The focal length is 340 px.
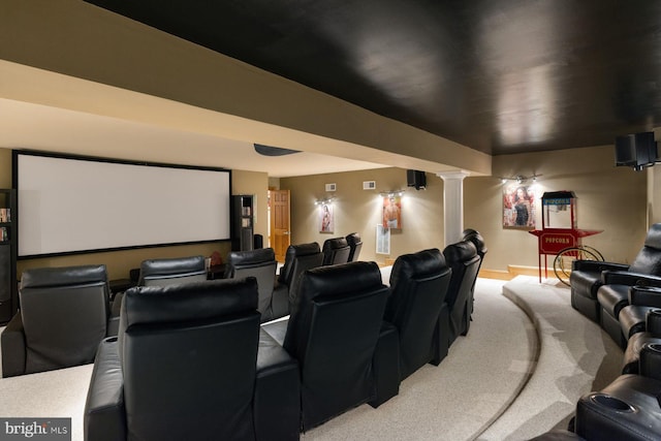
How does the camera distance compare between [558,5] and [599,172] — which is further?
[599,172]

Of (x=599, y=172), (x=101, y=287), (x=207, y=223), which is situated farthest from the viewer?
(x=207, y=223)

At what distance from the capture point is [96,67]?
1.65 m

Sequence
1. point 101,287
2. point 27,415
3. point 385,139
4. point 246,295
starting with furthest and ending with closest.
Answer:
point 385,139, point 101,287, point 27,415, point 246,295

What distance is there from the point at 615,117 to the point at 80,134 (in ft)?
22.0

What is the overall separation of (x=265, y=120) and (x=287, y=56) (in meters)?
0.45

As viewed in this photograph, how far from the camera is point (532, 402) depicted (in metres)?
2.23

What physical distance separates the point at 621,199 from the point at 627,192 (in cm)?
14

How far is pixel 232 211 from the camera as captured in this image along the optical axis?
335 inches

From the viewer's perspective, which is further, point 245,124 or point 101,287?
point 101,287

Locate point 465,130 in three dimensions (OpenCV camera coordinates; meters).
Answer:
(1.80, -1.20, 4.57)

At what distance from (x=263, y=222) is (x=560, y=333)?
23.8ft

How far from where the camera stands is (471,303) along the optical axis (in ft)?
13.6

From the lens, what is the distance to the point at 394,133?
3963 millimetres

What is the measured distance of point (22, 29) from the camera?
4.75 ft

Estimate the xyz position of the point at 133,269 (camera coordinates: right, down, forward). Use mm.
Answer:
(-3896, 961, 6785)

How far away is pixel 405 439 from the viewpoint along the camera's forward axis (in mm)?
2033

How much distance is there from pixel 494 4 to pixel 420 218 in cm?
655

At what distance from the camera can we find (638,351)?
1.96 m

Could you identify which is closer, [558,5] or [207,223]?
[558,5]

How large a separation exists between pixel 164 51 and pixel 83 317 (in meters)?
2.45

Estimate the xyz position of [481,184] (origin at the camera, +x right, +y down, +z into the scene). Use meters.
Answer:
(3.12, -0.74, 7.06)

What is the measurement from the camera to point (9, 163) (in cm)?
553
